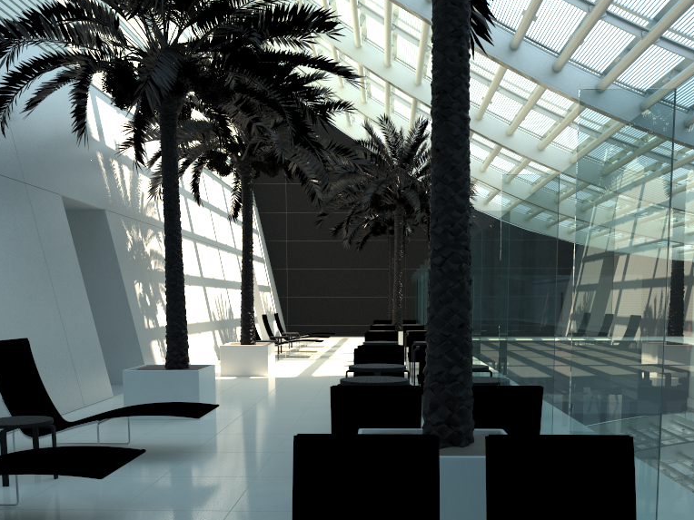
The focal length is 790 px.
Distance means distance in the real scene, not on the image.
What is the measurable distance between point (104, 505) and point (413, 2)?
13.4m

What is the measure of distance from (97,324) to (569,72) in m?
10.4

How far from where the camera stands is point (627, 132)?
4410mm

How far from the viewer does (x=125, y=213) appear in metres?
16.1

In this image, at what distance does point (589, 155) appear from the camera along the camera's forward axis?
14.5ft

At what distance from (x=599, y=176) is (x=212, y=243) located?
20.2 meters

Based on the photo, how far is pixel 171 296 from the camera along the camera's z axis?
10779mm

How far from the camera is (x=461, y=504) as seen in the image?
4344 millimetres

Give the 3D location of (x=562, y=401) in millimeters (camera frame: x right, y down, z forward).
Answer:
(1872, 1218, 6742)

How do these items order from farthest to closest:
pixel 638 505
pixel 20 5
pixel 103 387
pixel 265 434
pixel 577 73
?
pixel 577 73, pixel 20 5, pixel 103 387, pixel 265 434, pixel 638 505

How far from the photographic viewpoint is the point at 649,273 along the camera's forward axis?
14.3 feet

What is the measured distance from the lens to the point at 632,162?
14.4 feet

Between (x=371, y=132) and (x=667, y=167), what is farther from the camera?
(x=371, y=132)

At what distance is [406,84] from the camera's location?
22.9 metres

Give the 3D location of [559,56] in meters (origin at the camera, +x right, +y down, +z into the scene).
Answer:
(4.08, -3.84, 16.07)

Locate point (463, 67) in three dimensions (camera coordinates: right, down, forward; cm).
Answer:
(70, -113, 501)

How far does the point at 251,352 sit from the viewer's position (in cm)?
1624

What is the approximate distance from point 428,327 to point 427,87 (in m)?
18.7

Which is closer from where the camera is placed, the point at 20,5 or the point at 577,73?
the point at 20,5

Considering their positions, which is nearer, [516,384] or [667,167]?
[667,167]

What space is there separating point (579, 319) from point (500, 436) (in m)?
0.98

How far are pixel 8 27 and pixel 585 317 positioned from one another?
26.6 ft

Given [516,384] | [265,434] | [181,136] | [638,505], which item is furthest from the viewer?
[181,136]
